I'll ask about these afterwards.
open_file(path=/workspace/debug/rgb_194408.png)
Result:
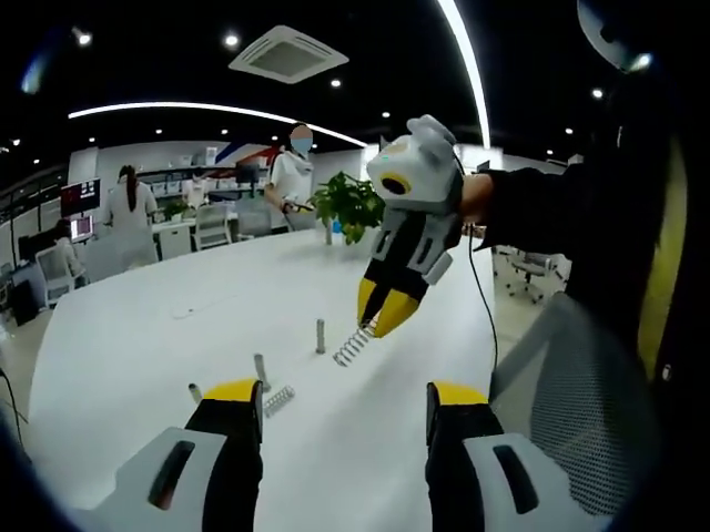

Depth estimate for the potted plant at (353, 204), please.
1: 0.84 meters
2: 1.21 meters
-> 1
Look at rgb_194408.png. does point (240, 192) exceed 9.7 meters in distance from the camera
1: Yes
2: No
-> 2
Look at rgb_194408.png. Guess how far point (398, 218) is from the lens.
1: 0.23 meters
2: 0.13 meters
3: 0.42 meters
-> 1
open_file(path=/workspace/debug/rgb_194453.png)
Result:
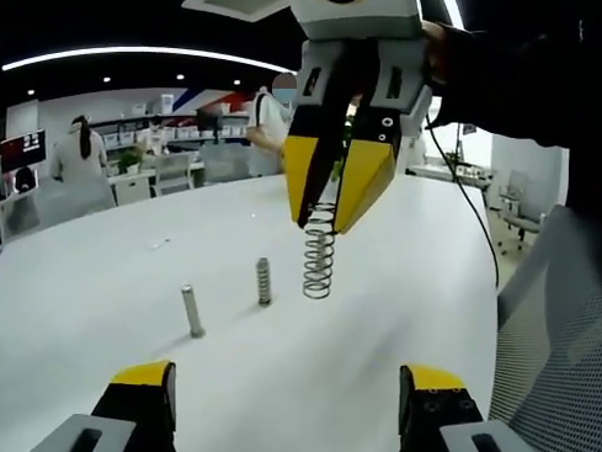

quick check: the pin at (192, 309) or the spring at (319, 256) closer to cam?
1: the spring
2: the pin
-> 1
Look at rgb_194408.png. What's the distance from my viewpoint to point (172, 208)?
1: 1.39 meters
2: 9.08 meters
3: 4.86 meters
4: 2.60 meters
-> 4
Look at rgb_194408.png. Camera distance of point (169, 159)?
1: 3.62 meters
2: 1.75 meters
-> 1
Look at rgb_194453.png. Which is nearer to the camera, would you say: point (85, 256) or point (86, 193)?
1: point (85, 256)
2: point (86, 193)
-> 1
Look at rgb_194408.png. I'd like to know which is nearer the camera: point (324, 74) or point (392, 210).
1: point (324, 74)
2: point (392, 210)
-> 2
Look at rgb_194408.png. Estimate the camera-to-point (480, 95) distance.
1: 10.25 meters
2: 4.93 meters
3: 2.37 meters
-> 3
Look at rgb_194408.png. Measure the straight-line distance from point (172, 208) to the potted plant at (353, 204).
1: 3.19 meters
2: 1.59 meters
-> 1
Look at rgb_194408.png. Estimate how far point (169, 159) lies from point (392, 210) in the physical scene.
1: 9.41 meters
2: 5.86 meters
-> 2
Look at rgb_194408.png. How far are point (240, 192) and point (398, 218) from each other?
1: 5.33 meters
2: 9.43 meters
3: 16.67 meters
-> 1
